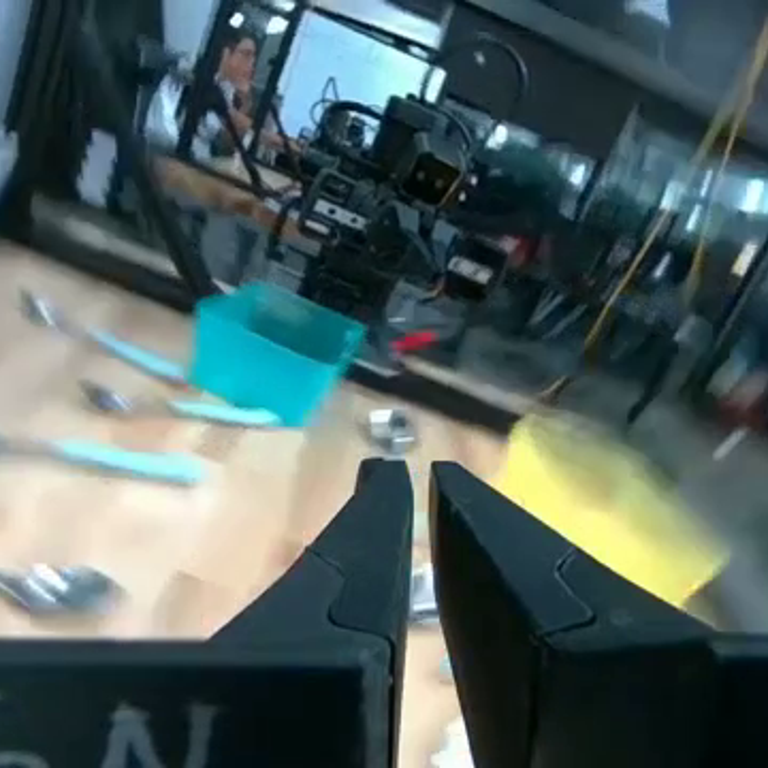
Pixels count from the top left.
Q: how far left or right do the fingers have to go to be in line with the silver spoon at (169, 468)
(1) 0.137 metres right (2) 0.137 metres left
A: 2
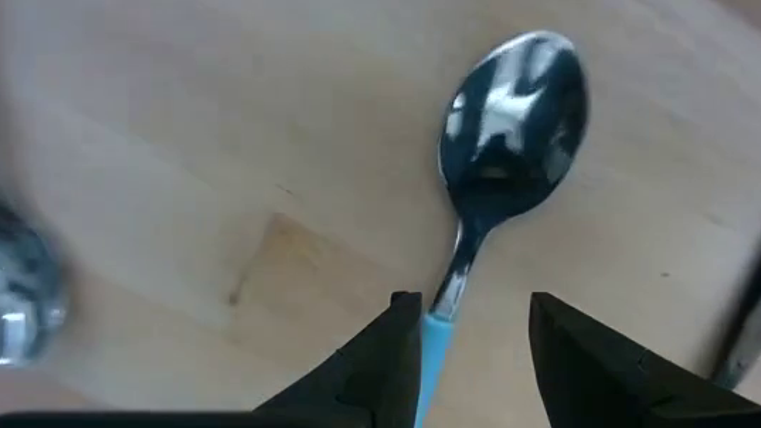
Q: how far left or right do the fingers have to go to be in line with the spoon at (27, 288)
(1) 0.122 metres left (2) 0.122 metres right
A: 1
